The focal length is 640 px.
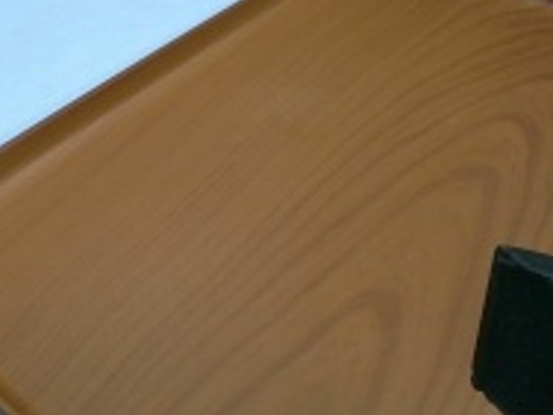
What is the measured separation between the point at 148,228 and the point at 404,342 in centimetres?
9.6

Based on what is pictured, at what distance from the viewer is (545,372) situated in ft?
0.302

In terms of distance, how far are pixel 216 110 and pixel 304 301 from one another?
0.351ft

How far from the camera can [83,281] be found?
21.0 centimetres

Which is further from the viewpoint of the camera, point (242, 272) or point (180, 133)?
point (180, 133)

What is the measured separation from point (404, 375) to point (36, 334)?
116 millimetres

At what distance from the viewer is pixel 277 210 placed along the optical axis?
25.2 centimetres

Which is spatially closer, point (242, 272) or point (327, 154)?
point (242, 272)

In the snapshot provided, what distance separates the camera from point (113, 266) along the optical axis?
0.217m

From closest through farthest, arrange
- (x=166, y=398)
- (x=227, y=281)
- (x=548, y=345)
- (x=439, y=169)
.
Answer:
1. (x=548, y=345)
2. (x=166, y=398)
3. (x=227, y=281)
4. (x=439, y=169)

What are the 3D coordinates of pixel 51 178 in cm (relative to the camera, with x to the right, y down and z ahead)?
(-8.8, -1.2, 24.1)

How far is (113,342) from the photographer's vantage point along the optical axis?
0.196 meters

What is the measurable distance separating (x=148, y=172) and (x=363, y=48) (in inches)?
5.81

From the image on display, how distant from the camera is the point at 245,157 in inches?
10.63

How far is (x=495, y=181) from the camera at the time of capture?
0.942 ft

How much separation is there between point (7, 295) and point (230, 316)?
0.075 meters

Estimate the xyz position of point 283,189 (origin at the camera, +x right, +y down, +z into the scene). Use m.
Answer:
(0.002, -0.007, 0.261)

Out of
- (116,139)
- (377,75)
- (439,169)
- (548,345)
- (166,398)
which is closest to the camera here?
(548,345)

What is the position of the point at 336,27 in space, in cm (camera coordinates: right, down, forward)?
(3.0, -9.5, 35.7)

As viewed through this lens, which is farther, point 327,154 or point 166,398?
point 327,154

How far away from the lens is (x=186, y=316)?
0.208m

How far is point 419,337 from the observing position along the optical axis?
0.728 ft

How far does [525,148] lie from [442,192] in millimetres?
55
